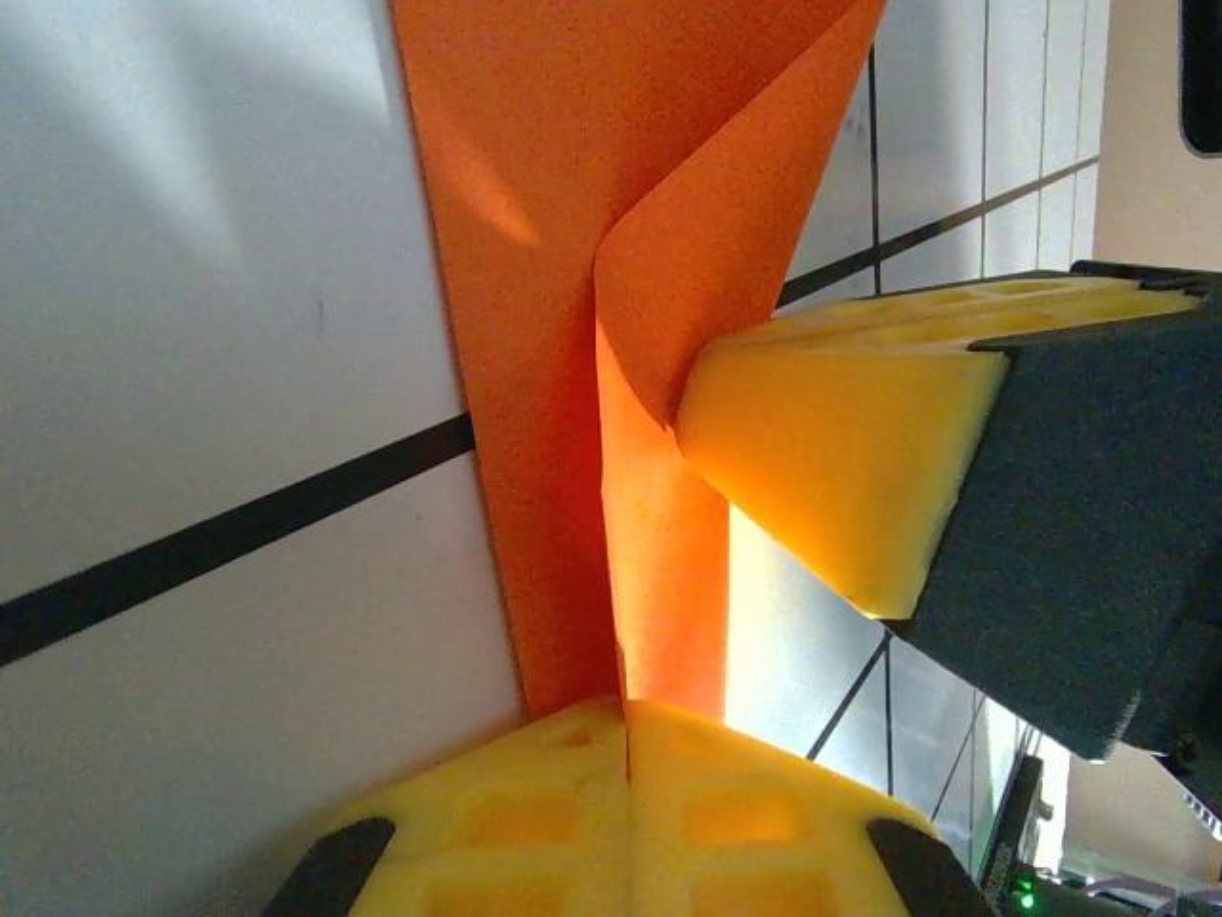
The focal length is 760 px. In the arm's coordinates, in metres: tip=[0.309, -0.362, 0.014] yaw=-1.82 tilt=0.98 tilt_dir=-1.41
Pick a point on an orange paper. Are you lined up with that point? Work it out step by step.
Orange paper: pixel (625, 153)
Where the gripper would land, going straight down: (578, 723)
Error right in the picture ≈ 0.005 m
Error up in the picture ≈ 0.070 m
Picture right, in the arm's axes = (cos(yaw), sin(yaw)) = (cos(-1.82), sin(-1.82)) = (-0.247, -0.969)
Picture up, in the arm's axes = (-sin(yaw), cos(yaw)) = (0.969, -0.247)
Move = error right * picture right + error up * picture up = 0.005 * (-0.247, -0.969) + 0.070 * (0.969, -0.247) = (0.067, -0.022) m
New position = tip + move = (0.309, -0.362) + (0.067, -0.022) = (0.376, -0.384) m
Distance to move = sqrt(0.067^2 + (-0.022)^2) = 0.071 m
Lined up (within 0.02 m)? 0.071 >= 0.02, so no
